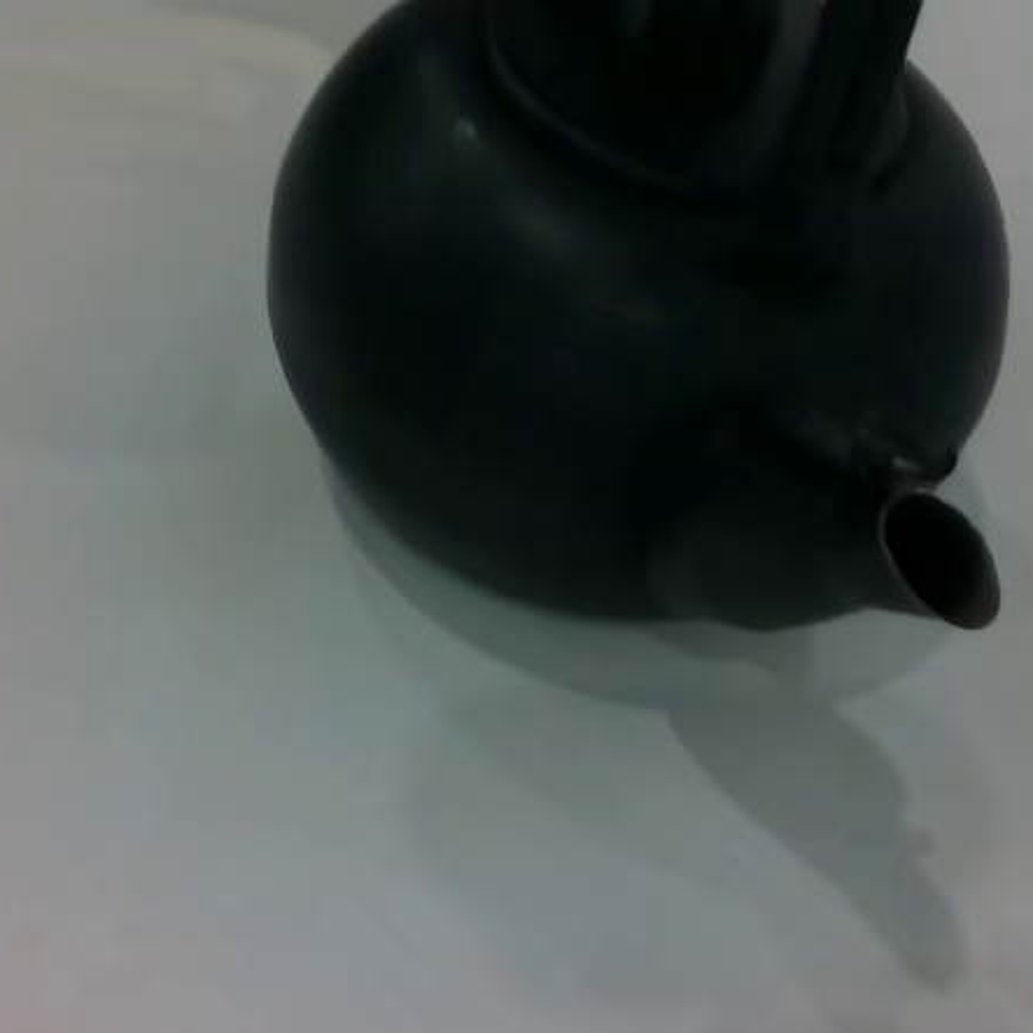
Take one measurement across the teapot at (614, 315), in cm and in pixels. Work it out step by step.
Actual size ≈ 12.2 cm
Edges: (271, 315), (1006, 315)
Size in the image = 1006 - 271 = 735 px
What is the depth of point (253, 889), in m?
0.216
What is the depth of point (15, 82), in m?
0.337
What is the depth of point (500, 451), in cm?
21.5
